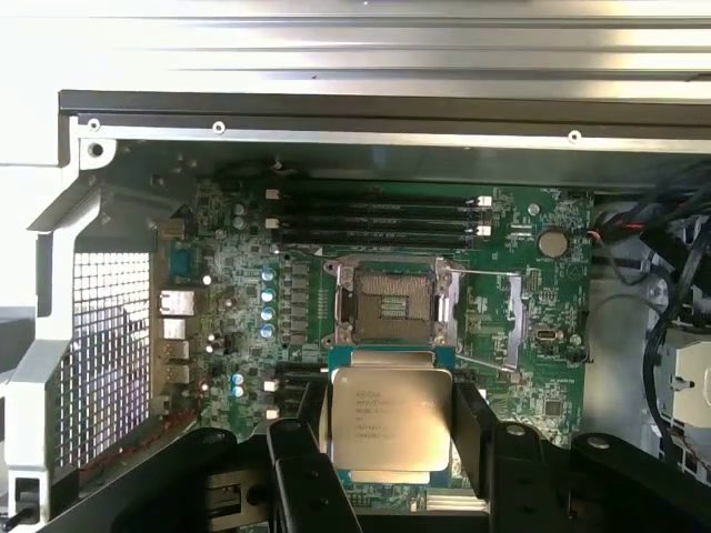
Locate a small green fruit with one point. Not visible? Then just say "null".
null
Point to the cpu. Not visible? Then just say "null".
(x=391, y=420)
